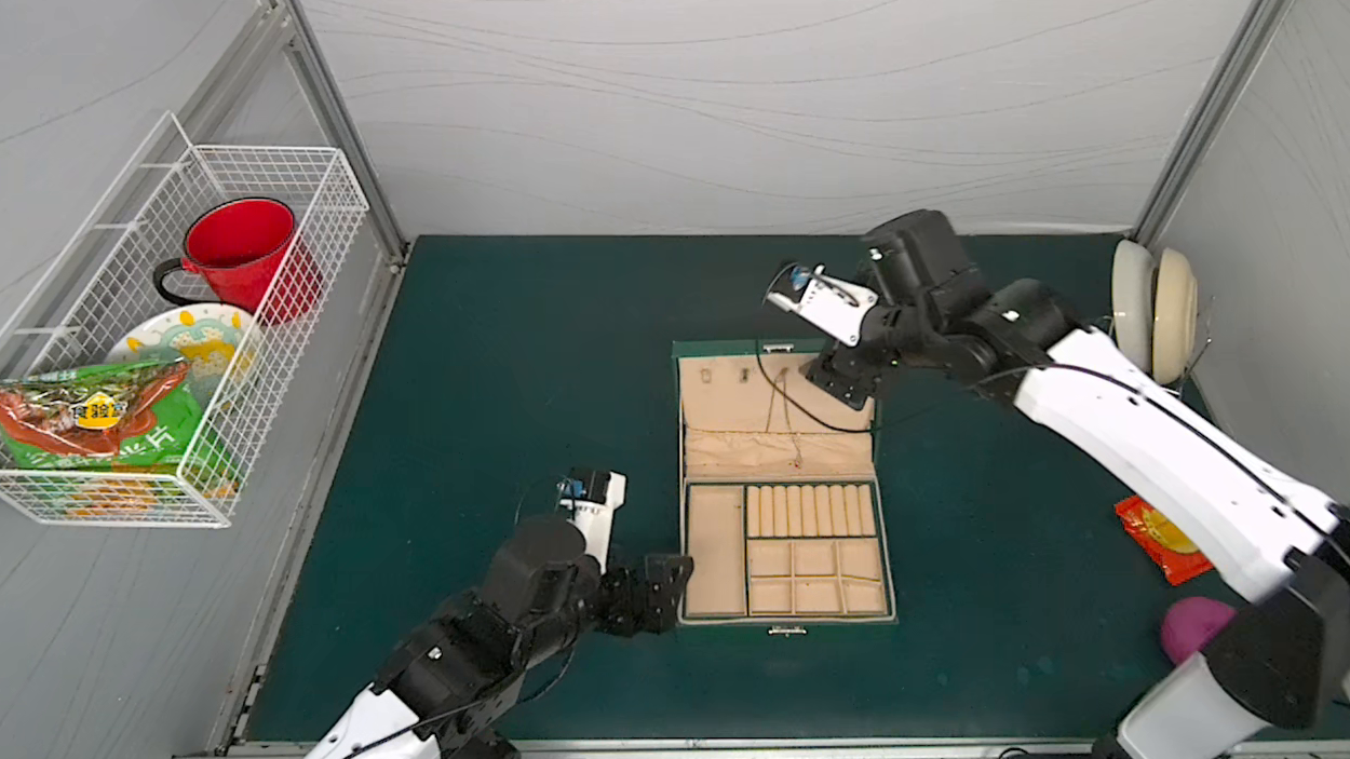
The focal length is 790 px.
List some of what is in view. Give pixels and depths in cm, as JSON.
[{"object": "cream plate in rack", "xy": [1175, 287], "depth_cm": 95.1}]
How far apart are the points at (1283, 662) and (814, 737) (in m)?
0.48
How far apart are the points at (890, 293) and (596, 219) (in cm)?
71.5
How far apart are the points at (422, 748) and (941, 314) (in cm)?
46.7
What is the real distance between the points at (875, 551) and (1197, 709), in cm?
35.3
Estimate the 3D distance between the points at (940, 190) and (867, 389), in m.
0.59
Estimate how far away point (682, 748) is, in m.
0.81
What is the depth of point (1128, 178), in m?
1.19
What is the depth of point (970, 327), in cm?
55.0
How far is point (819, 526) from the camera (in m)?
0.88
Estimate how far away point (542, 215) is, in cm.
123.2
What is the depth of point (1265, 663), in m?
0.46
